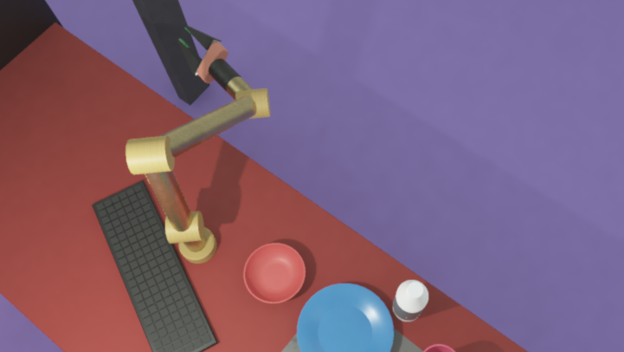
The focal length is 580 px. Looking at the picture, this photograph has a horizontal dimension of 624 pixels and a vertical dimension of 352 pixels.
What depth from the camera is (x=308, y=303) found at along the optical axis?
4.034 feet

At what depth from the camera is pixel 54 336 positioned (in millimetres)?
1250

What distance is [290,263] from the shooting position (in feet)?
4.21

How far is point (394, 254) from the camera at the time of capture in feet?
6.92

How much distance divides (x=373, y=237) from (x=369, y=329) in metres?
0.94

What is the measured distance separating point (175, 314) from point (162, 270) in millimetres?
106

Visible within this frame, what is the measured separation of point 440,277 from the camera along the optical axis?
2.07m

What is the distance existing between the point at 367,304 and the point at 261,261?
253 millimetres

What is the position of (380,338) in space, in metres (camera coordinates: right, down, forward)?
(0.144, 0.341, 1.202)

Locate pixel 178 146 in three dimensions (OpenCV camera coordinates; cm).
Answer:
(-23.6, -5.3, 102.8)

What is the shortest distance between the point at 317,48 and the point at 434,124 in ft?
2.01

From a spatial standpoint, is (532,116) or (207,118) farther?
(532,116)

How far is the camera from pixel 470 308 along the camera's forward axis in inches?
79.30

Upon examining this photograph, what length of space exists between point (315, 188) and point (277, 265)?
3.170 feet

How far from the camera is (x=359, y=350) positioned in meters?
1.20

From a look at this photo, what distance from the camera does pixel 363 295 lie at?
4.057 feet

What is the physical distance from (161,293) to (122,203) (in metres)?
0.24

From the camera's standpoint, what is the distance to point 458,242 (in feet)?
6.95

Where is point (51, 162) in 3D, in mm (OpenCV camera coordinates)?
(-642, -33, 1432)
